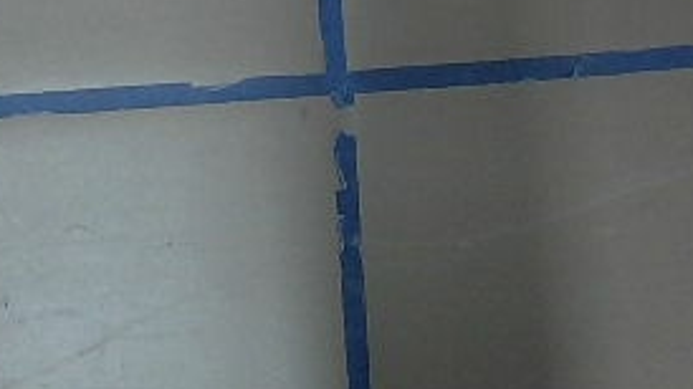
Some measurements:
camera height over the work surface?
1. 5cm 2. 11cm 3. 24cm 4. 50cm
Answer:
4. 50cm
